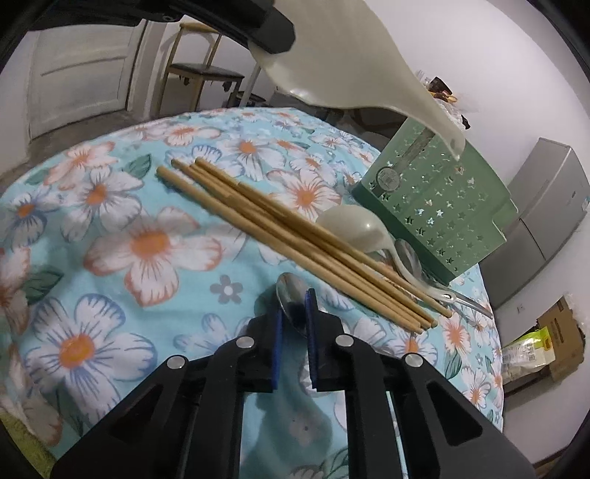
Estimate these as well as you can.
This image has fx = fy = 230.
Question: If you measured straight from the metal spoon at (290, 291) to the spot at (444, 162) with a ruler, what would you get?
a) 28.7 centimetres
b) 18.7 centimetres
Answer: b

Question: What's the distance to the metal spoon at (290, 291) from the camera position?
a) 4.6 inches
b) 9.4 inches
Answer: a

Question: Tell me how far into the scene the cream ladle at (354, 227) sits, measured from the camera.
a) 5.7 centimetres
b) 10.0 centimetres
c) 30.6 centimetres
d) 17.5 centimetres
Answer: d

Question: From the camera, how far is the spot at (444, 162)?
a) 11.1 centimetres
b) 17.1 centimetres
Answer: b

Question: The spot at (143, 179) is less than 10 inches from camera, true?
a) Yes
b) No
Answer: a

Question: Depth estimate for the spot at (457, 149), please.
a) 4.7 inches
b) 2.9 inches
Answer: a

